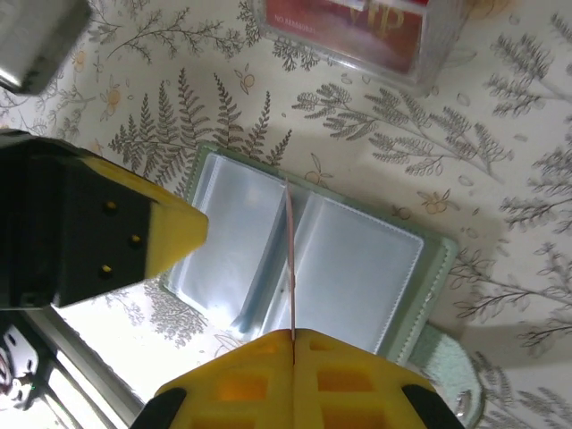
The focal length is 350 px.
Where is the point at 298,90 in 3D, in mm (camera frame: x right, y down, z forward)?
(6, -69, 195)

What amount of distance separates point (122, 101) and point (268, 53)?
0.424ft

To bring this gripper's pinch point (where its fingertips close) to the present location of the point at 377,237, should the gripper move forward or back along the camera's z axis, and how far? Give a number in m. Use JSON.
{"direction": "forward", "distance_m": 0.075}

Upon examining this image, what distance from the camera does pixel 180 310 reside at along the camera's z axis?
0.239 meters

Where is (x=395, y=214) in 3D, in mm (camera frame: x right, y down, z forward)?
(53, 0, 172)

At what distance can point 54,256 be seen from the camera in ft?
0.450

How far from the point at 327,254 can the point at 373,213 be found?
31 mm

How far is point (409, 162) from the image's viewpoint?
0.168 meters

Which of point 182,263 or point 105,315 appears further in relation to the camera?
point 105,315

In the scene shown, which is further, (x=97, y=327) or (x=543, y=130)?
(x=97, y=327)

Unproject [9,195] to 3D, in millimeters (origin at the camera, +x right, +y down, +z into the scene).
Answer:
(-99, -7, 122)

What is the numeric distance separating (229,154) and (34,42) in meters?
0.109

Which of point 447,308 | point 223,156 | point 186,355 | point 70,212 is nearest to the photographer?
point 70,212

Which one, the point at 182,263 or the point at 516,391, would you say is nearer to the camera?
the point at 516,391

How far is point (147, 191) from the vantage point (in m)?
0.154

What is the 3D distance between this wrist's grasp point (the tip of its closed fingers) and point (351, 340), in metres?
0.091

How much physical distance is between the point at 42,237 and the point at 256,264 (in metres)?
0.103

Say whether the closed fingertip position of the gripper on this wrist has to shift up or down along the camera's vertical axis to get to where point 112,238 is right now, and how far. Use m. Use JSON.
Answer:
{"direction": "up", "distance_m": 0.026}

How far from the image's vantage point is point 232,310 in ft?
0.679

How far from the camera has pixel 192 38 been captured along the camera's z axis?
23.0 cm

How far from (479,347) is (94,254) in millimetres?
170

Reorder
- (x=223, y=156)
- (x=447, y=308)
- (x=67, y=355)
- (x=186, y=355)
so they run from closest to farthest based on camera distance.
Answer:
(x=447, y=308), (x=223, y=156), (x=186, y=355), (x=67, y=355)

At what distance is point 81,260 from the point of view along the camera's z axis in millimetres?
137

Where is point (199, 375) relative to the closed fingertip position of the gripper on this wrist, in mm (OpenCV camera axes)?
(-18, -4, -26)

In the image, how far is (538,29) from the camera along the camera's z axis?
14.3 cm

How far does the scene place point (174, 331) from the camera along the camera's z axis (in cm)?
24.1

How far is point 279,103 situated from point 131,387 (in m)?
0.236
